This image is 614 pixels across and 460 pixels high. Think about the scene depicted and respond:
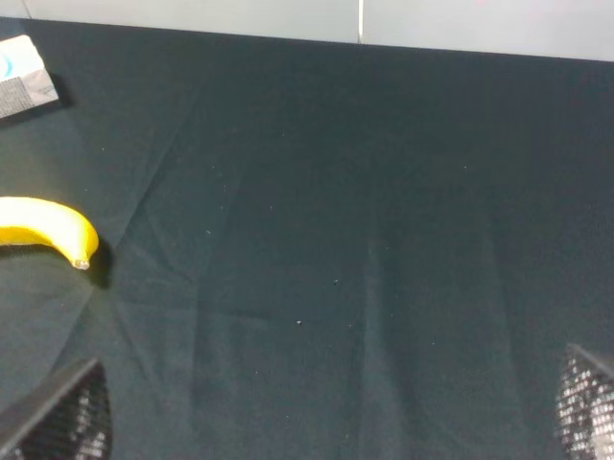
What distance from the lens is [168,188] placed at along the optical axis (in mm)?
523

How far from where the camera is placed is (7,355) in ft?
1.369

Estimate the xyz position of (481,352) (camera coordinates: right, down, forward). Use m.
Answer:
(0.119, 0.084, 0.406)

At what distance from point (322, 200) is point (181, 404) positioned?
8.16 inches

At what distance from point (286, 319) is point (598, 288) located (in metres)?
0.231

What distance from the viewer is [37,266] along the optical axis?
1.538 feet

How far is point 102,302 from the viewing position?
1.456ft

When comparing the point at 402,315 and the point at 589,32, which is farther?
the point at 589,32

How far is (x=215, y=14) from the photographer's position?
68.0cm

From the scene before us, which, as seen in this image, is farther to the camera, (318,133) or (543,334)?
(318,133)

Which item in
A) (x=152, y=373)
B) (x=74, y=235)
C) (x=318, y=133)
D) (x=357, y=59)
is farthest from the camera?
(x=357, y=59)

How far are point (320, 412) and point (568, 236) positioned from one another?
0.246 metres

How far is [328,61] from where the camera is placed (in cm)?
64.5

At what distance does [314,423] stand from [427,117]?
0.329 meters

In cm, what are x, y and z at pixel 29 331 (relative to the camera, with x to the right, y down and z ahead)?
(-20.4, 7.3, 43.0)

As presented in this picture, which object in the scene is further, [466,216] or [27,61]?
[27,61]

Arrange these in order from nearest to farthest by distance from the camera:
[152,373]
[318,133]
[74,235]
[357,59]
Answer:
[152,373], [74,235], [318,133], [357,59]

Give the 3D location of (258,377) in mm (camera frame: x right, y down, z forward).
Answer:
(-34, 100, 399)

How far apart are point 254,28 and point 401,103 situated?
0.681 feet

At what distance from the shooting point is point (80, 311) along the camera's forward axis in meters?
0.439

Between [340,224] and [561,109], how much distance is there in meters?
0.263

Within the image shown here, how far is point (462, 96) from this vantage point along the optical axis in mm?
595

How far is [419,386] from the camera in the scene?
39.1cm
